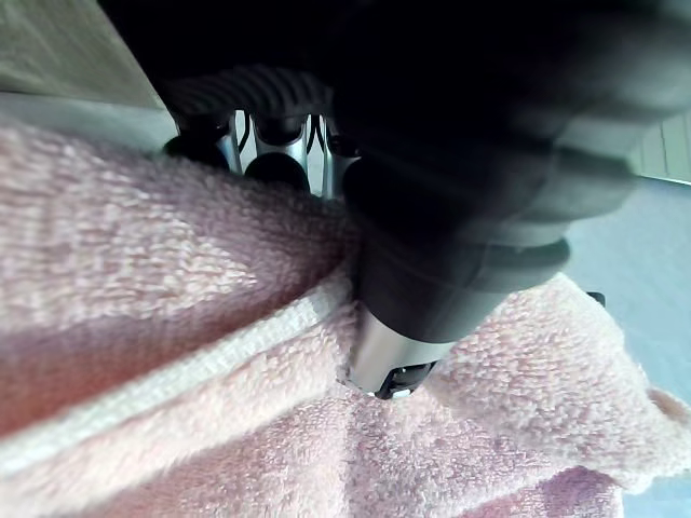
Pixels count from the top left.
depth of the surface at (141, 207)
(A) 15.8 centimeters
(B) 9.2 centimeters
(B)
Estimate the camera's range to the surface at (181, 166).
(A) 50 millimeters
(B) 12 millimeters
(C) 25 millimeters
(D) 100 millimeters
(D)
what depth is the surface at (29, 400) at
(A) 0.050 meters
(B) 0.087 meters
(B)
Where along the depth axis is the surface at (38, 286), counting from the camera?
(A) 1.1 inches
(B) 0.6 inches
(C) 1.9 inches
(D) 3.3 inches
(D)
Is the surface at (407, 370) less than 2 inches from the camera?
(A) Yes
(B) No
(B)
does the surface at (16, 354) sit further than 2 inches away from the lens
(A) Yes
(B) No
(A)
